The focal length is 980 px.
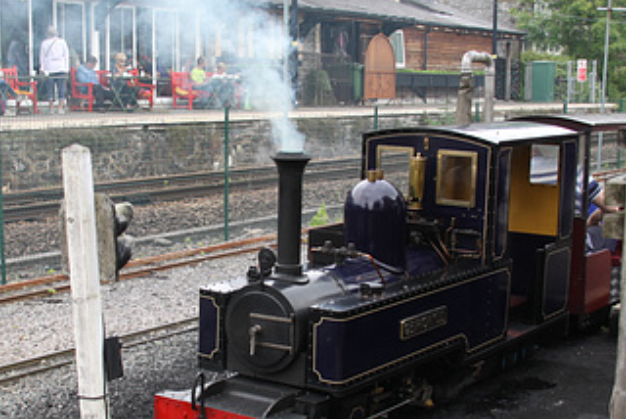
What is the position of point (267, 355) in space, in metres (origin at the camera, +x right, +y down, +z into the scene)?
(-0.33, 1.04, 6.94)

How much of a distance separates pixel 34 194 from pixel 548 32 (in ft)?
98.2

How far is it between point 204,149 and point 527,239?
439 inches

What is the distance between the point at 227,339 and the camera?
23.5 feet

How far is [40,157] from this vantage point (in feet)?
55.9

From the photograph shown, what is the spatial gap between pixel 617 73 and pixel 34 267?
33214 mm

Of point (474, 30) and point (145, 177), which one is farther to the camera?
point (474, 30)

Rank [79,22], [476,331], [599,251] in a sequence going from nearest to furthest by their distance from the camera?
1. [476,331]
2. [599,251]
3. [79,22]

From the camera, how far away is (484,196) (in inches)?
324

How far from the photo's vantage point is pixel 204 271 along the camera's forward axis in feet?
44.6

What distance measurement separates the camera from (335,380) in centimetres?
669

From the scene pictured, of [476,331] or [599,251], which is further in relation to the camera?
[599,251]

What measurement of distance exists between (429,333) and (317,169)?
14063mm

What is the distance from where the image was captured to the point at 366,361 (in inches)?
274

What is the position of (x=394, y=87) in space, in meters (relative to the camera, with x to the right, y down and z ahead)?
(2.64, -4.00, 32.80)

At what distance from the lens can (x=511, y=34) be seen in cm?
4176

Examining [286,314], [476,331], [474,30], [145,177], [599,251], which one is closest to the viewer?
[286,314]

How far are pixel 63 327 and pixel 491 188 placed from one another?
499 centimetres

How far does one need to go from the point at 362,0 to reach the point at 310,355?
30897mm

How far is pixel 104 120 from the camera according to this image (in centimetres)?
1911

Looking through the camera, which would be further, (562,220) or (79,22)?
(79,22)

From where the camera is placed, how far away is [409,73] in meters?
34.3

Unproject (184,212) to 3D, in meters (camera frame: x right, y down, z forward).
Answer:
(-2.25, 0.05, 17.12)
